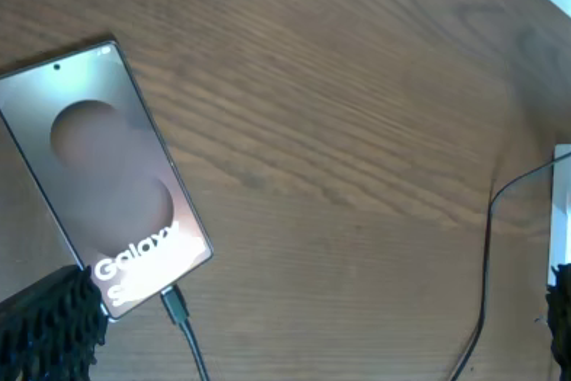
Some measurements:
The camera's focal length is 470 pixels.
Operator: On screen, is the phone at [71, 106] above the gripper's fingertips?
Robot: yes
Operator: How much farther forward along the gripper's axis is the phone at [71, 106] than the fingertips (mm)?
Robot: 191 millimeters
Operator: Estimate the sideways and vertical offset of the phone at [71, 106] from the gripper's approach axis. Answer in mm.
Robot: left 152 millimeters, down 42 millimeters
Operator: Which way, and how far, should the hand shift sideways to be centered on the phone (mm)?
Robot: left 152 millimeters
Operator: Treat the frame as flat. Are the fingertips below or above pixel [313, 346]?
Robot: above
